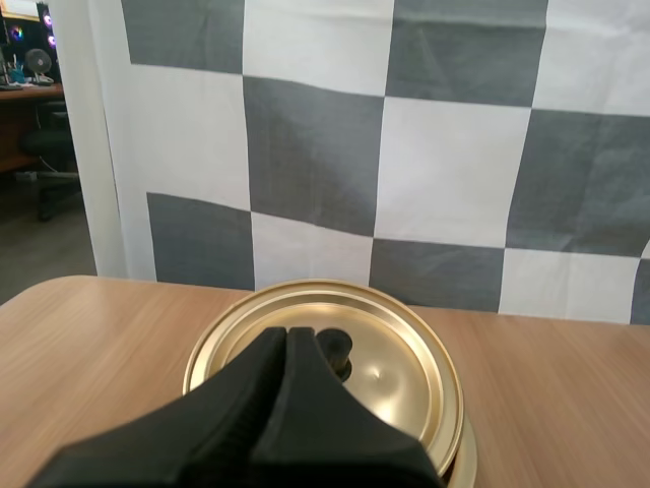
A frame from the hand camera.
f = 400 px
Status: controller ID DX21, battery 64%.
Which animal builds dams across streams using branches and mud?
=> Beavers build dams across streams using branches and mud.
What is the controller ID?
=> The controller ID is DX21.
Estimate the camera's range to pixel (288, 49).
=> Looks like 418 millimeters.
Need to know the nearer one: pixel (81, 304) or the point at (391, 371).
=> The point at (391, 371), it seems.
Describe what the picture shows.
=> A black gripper reaches toward a shiny, round metal object on a wooden table, with a checked sheet hanging behind it and part of an office-like room at the left.
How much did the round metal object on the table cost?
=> I can't tell its price from the photo.
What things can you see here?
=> I can see a round gold-coloured metal object, a wooden table, a grey and white checked sheet, black gripper fingers, and part of a room with a desk, a chair and a small fan.
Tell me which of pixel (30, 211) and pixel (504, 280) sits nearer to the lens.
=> Going with pixel (504, 280).
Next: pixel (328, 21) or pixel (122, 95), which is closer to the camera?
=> Pixel (328, 21) is in front.
